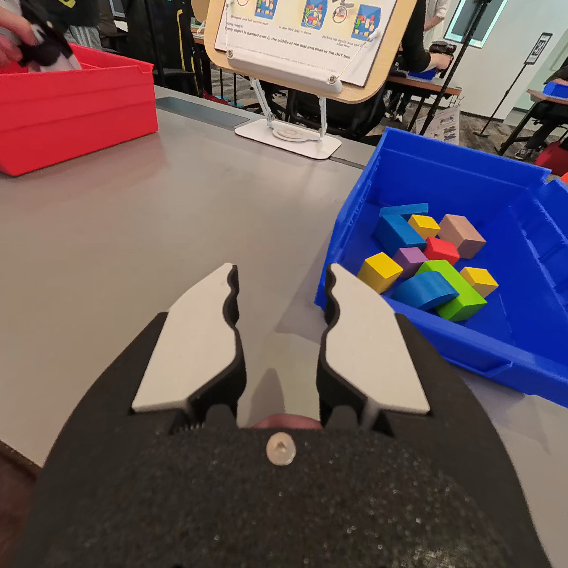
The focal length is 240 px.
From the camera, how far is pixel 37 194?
0.29m

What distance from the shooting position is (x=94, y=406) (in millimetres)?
60

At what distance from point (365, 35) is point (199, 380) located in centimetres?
54.1

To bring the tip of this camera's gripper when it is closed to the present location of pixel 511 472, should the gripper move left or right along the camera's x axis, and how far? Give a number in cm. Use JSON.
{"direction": "right", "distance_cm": 4.8}

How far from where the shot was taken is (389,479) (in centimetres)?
4.5

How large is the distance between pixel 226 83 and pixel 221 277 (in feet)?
17.26

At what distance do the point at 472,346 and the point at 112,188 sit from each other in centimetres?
43.8

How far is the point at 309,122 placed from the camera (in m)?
1.65

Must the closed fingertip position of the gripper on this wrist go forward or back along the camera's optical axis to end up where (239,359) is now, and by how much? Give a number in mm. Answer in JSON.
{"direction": "back", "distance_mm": 71}

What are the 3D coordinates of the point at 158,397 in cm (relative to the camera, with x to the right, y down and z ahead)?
(-3.3, 3.0, 6.2)

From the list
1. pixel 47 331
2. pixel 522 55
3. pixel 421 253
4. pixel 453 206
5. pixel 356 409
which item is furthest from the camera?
pixel 522 55

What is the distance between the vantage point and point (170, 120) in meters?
0.54

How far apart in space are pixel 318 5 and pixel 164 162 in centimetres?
35.4

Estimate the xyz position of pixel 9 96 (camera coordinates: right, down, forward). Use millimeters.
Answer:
(-313, -213, 272)

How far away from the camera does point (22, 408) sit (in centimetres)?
15.0

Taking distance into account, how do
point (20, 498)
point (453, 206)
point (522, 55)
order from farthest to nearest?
point (522, 55) > point (453, 206) > point (20, 498)

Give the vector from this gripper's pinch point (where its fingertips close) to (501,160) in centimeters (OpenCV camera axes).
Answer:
(28.5, -15.2, 16.8)

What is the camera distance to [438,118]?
1.85 m

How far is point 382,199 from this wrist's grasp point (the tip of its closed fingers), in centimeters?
32.7

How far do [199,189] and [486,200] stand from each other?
41.8 cm

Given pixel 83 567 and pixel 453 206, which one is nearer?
pixel 83 567

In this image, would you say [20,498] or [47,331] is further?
[47,331]

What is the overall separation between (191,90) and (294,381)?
1.83 m

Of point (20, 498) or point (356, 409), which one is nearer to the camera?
point (356, 409)

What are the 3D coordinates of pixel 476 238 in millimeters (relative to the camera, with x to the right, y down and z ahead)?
(246, -58, 304)

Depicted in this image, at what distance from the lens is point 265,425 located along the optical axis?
0.525ft

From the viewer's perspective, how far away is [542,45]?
3.52 meters
